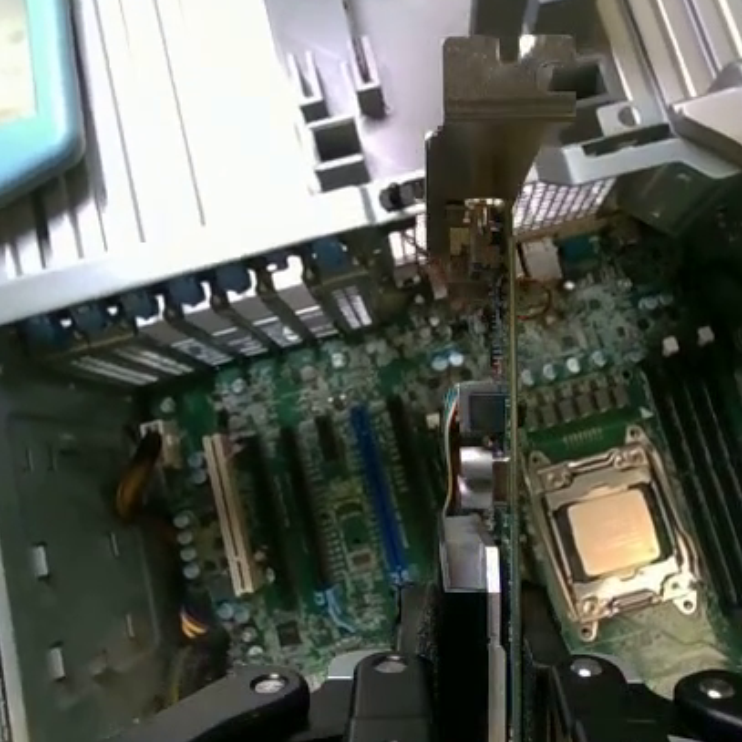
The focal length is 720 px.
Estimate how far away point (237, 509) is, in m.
0.388
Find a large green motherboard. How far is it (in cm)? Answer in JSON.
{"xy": [316, 438], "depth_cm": 40.3}
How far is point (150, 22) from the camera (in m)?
0.477
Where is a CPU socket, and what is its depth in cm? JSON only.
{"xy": [608, 522], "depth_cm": 38.1}
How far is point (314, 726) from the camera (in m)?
0.092
